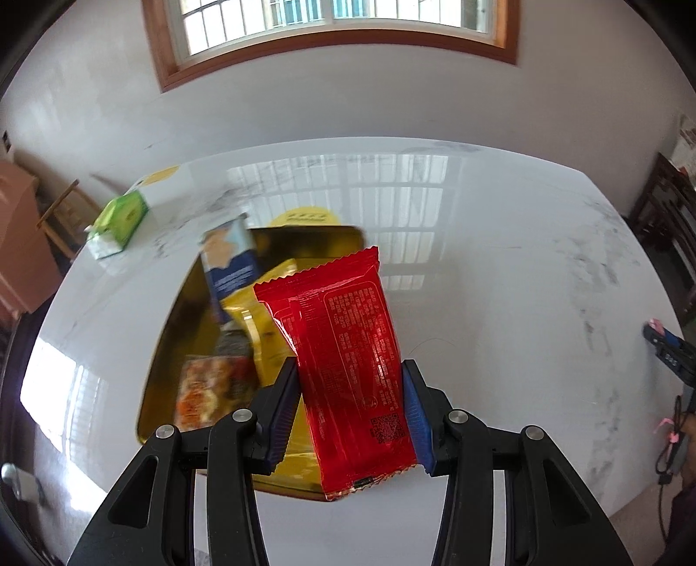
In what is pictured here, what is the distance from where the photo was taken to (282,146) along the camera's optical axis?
0.509 meters

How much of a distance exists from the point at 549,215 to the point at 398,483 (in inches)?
17.22

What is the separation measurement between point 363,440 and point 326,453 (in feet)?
0.050

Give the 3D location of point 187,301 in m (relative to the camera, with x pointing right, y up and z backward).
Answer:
(-0.159, -0.007, -0.230)

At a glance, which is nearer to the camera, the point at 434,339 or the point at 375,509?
the point at 375,509

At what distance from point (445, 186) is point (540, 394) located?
0.325 metres

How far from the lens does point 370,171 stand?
0.412m

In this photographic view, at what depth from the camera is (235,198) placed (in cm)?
39.6

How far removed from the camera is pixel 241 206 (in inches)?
14.95

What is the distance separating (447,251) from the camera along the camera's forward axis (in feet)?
0.966

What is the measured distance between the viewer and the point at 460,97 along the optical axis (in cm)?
81.1

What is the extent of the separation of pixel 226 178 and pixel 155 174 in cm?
33.6

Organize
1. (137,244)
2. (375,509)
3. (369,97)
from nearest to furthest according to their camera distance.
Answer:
(375,509), (137,244), (369,97)

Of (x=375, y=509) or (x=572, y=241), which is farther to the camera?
(x=572, y=241)

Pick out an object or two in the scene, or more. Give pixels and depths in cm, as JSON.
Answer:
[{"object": "yellow packet", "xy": [257, 322], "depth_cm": 19.4}, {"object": "gold tin tray", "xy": [174, 340], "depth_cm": 20.9}, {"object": "white marble table", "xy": [500, 261], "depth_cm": 28.2}, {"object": "orange-patterned packet", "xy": [209, 392], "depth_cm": 16.1}, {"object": "red snack packet", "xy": [348, 348], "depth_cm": 9.9}, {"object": "blue packet", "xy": [231, 261], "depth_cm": 23.3}]

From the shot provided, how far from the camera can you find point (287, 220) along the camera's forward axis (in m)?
0.344

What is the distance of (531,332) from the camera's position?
0.739ft

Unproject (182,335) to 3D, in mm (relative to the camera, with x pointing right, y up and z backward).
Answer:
(-161, -40, -220)
